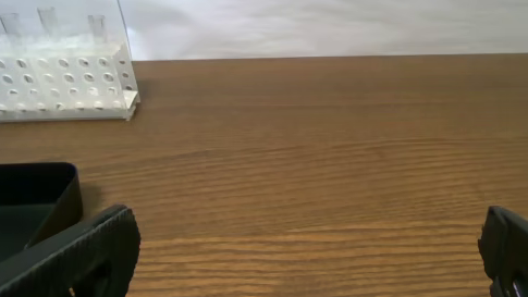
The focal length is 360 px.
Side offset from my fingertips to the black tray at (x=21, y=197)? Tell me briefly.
Close to 270 mm left.

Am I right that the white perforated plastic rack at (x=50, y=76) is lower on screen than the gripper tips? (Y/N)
N.

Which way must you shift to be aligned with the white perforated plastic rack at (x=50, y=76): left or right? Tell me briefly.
Left, that's it.

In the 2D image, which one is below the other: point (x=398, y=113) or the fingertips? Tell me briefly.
In the 2D image, the fingertips are below point (x=398, y=113).

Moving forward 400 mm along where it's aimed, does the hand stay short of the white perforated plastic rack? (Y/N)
N

